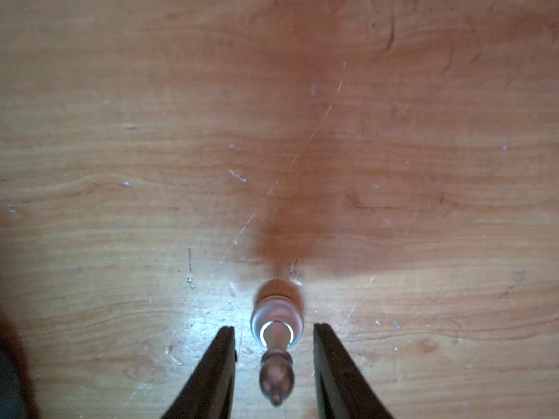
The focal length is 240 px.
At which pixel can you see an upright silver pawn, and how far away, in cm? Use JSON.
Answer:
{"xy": [274, 348], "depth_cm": 9.5}

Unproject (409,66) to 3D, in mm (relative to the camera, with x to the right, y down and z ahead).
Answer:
(54, -55, 97)

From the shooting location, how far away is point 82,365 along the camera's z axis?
0.13m

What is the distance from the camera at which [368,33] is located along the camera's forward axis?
94 millimetres

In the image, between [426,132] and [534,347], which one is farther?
[534,347]

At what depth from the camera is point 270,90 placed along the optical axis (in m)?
0.10

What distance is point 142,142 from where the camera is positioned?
103mm

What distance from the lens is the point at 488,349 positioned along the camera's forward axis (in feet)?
0.41

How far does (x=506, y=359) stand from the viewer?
12.6cm

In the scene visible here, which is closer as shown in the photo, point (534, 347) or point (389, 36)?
point (389, 36)

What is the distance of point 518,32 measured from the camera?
95 millimetres

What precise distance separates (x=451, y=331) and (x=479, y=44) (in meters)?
0.12

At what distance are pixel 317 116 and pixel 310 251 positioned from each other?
58 mm

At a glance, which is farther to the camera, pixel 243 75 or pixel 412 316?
pixel 412 316

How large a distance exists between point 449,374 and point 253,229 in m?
0.13

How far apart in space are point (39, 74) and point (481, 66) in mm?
186

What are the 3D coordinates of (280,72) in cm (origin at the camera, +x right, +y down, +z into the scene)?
(0.0, -5.4, 9.7)

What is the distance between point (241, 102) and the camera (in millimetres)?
99
